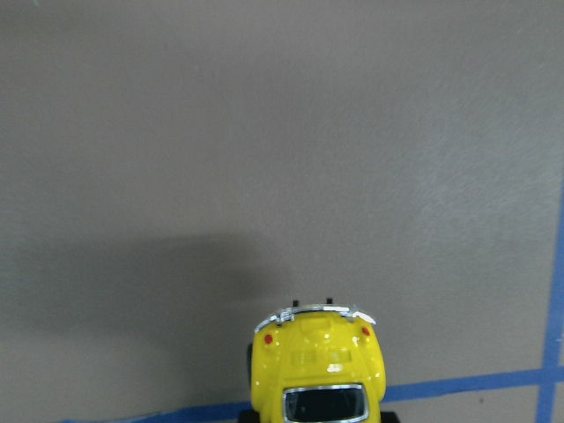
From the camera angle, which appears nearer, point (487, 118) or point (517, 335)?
point (487, 118)

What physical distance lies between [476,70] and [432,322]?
125 millimetres

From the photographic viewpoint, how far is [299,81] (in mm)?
179

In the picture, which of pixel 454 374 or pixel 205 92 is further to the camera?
pixel 454 374

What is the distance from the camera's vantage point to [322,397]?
0.370ft

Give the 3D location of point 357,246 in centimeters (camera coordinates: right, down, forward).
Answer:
(3.7, 1.8, 19.8)

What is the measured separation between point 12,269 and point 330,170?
153 millimetres

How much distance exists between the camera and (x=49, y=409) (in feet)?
0.665

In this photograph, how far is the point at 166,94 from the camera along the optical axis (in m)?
0.177

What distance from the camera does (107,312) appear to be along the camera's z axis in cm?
19.5

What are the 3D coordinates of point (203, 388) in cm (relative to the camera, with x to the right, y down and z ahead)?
(-4.0, 9.1, 20.8)

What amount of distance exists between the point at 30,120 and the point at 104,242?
0.202ft

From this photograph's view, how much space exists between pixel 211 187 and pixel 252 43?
0.214 ft

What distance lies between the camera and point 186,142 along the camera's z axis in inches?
7.15

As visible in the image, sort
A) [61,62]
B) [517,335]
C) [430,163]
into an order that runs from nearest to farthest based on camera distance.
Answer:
[61,62] < [430,163] < [517,335]

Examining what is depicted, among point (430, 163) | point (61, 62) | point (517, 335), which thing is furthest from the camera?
point (517, 335)

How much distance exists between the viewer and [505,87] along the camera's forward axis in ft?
0.614

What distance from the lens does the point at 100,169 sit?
18.1cm

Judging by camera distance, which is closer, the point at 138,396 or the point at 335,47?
the point at 335,47

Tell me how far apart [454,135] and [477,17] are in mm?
52

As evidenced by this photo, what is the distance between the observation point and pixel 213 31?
173 millimetres

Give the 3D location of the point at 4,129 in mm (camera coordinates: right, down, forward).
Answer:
(-120, -35, 176)

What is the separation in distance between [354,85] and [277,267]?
0.301ft
